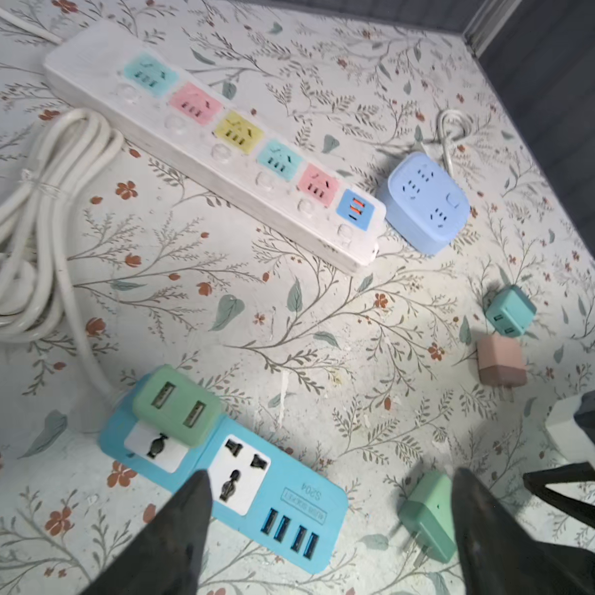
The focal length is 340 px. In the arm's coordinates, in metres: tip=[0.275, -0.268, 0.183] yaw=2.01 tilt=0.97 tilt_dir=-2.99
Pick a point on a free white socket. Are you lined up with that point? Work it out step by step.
Free white socket: pixel (226, 463)
Spot straight below the gripper: (245, 479)
Error right in the picture ~ -0.013 m
Error up in the picture ~ 0.008 m
Picture right, in the arm's axes = (cos(yaw), sin(yaw)) = (cos(2.01), sin(2.01)) = (-0.425, 0.905)
Picture up, in the arm's axes = (-sin(yaw), cos(yaw)) = (-0.905, -0.425)
Move = error right * picture right + error up * picture up = -0.013 * (-0.425, 0.905) + 0.008 * (-0.905, -0.425) = (-0.002, -0.015) m
Goal = tip + move = (0.275, -0.268) + (-0.002, -0.015) = (0.273, -0.283) m
Distance to move = sqrt((-0.002)**2 + (-0.015)**2) = 0.015 m
Lined up (within 0.02 m)? 0.015 < 0.02, so yes
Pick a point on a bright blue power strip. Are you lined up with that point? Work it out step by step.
Bright blue power strip: pixel (292, 519)
Spot straight below the gripper: (245, 479)
Error right in the picture ~ 0.032 m
Error up in the picture ~ -0.022 m
Picture right, in the arm's axes = (cos(yaw), sin(yaw)) = (cos(2.01), sin(2.01)) = (-0.425, 0.905)
Picture up, in the arm's axes = (-sin(yaw), cos(yaw)) = (-0.905, -0.425)
Move = error right * picture right + error up * picture up = 0.032 * (-0.425, 0.905) + (-0.022) * (-0.905, -0.425) = (0.006, 0.038) m
Goal = tip + move = (0.275, -0.268) + (0.006, 0.038) = (0.281, -0.230) m
Distance to move = sqrt(0.006**2 + 0.038**2) = 0.038 m
Lined up (within 0.02 m)? 0.038 >= 0.02, so no
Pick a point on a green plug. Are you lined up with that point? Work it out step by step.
Green plug: pixel (427, 509)
Spot straight below the gripper: (245, 479)
Error right in the picture ~ 0.138 m
Error up in the picture ~ -0.022 m
Picture right, in the arm's axes = (cos(yaw), sin(yaw)) = (cos(2.01), sin(2.01)) = (-0.425, 0.905)
Picture up, in the arm's axes = (-sin(yaw), cos(yaw)) = (-0.905, -0.425)
Move = error right * picture right + error up * picture up = 0.138 * (-0.425, 0.905) + (-0.022) * (-0.905, -0.425) = (-0.039, 0.134) m
Goal = tip + move = (0.275, -0.268) + (-0.039, 0.134) = (0.236, -0.134) m
Distance to move = sqrt((-0.039)**2 + 0.134**2) = 0.140 m
Lined up (within 0.02 m)? 0.140 >= 0.02, so no
